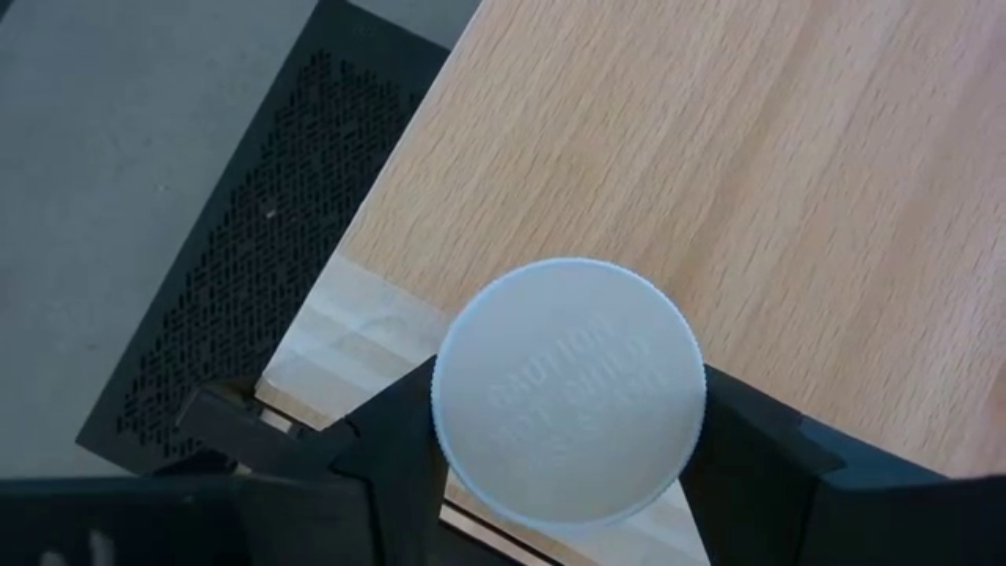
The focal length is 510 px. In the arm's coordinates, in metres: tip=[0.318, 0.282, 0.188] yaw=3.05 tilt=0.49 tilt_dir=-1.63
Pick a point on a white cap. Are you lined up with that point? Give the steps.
White cap: at (568, 390)
Going straight down, the gripper lands at: (555, 376)
Error right in the image ≈ 0.000 m
Error up in the image ≈ -0.001 m
Image right, in the arm's axes = (cos(yaw), sin(yaw)) = (cos(3.05), sin(3.05)) = (-0.996, 0.091)
Image up, in the arm's axes = (-sin(yaw), cos(yaw)) = (-0.091, -0.996)
Move = error right * image right + error up * image up = 0.000 * (-0.996, 0.091) + (-0.001) * (-0.091, -0.996) = (0.000, 0.001) m
New position = tip + move = (0.318, 0.282) + (0.000, 0.001) = (0.318, 0.283) m
Distance to move = sqrt(0.000^2 + 0.001^2) = 0.001 m
Lined up (within 0.02 m)? 0.001 < 0.02, so yes
